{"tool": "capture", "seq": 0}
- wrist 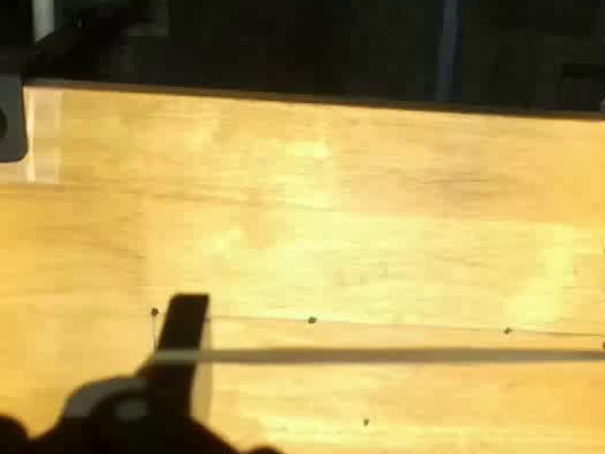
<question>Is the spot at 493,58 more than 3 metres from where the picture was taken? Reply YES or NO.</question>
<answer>NO</answer>
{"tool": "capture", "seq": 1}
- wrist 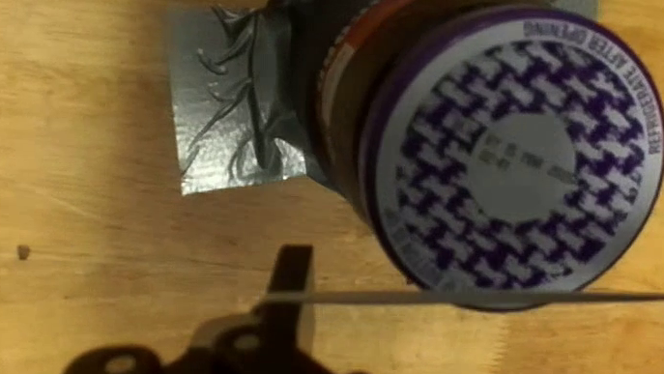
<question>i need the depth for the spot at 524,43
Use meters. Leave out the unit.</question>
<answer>0.136</answer>
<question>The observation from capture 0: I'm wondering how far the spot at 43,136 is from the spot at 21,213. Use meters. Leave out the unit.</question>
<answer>0.054</answer>
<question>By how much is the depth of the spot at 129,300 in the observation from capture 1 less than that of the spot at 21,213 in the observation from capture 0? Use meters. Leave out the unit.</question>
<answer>0.235</answer>
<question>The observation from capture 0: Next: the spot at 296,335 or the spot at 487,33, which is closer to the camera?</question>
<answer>spot at 296,335</answer>
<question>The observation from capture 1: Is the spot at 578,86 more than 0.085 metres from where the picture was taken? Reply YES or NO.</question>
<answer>YES</answer>
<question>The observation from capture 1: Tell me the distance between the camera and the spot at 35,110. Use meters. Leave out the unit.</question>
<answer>0.263</answer>
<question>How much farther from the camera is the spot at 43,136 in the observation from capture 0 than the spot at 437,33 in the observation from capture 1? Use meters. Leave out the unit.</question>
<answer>0.367</answer>
